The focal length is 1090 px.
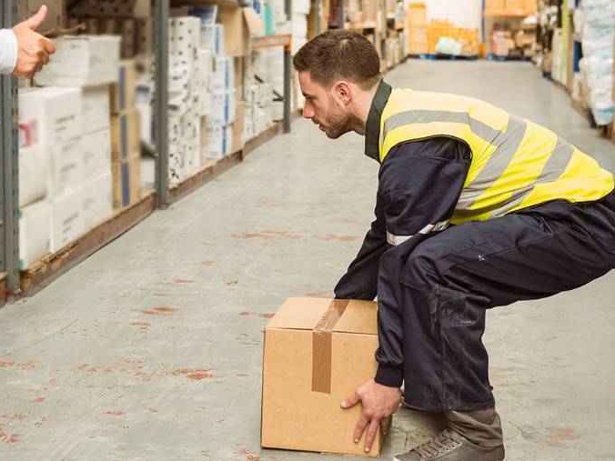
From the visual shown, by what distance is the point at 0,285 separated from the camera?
4229mm

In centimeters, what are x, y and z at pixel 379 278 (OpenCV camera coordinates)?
(18, 12, 273)

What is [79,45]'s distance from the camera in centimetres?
498

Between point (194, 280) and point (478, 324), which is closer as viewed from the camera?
point (478, 324)

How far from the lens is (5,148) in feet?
13.6

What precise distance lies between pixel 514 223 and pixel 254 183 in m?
4.90

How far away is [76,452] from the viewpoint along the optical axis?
2836mm

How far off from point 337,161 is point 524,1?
1763 cm

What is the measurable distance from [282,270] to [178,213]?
62.0 inches

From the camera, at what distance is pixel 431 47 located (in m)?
26.1

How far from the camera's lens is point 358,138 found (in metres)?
10.4

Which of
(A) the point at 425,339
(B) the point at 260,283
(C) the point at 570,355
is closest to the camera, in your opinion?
(A) the point at 425,339

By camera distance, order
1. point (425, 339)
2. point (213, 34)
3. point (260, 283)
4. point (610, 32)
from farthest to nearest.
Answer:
point (610, 32) > point (213, 34) > point (260, 283) > point (425, 339)

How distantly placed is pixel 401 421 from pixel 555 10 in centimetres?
1578

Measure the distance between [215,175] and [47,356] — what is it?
13.9 ft

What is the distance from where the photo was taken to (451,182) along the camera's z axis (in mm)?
2605

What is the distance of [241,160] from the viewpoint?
8.63 m

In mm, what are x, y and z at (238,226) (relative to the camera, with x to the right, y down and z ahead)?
(-376, -20, 5983)

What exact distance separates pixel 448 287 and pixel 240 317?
1.64 metres

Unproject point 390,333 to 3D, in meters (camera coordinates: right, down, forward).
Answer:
(0.20, 0.25, 2.67)

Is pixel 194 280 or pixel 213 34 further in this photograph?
pixel 213 34

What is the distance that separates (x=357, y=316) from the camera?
9.57ft

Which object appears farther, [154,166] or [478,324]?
[154,166]
